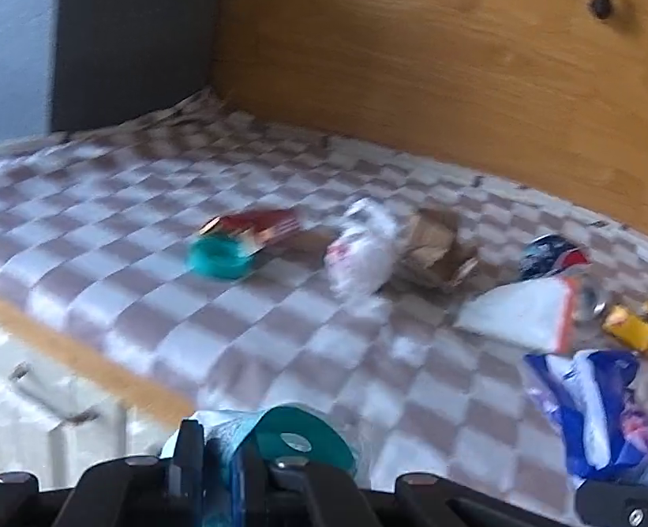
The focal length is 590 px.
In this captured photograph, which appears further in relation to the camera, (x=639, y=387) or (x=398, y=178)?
(x=398, y=178)

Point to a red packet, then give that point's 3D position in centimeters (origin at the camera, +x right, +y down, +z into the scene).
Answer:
[256,223], at (-5.9, -3.4, 51.0)

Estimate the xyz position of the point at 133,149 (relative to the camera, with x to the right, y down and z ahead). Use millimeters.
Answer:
(-244, -151, 732)

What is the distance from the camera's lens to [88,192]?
58.9cm

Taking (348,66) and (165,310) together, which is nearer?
(165,310)

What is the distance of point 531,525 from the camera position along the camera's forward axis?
8.1 cm

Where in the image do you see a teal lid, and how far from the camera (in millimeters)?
(218, 259), 482 millimeters

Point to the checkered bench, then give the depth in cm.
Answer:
[102,227], 51.6 cm

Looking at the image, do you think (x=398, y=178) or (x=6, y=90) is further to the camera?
(x=398, y=178)

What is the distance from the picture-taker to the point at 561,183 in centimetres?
81.4

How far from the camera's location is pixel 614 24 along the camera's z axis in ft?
2.318

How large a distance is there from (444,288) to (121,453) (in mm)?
323

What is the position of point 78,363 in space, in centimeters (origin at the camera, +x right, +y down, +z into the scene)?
(-18.6, 7.7, 41.8)

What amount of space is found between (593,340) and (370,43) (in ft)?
1.812

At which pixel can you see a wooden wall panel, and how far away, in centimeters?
[536, 54], 76.8 centimeters

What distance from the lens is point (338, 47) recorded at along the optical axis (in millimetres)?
876

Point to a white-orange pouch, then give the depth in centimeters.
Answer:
(524,310), 47.9 centimeters

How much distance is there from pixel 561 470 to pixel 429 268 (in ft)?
0.756

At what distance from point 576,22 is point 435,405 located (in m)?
0.625

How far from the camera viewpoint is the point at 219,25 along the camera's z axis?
935 millimetres

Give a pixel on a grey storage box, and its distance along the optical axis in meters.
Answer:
(31, 14), 0.625 meters

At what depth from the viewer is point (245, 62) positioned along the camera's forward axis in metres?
0.942

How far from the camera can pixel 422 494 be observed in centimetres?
9.2
